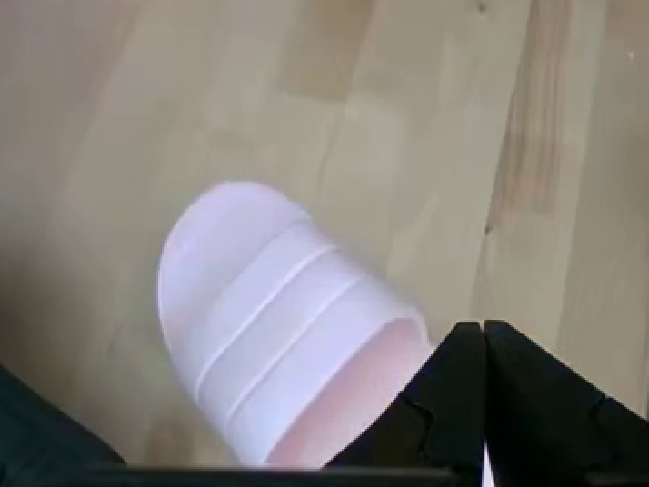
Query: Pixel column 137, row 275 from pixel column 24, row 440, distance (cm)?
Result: 11.2cm.
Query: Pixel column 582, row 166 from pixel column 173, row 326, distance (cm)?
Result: 23.2cm.
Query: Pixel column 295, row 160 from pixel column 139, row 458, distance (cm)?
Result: 17.3cm.
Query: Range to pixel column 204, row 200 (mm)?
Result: 302mm.
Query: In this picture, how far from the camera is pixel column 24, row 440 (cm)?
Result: 23.3cm.
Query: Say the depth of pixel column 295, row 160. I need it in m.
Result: 0.339m.
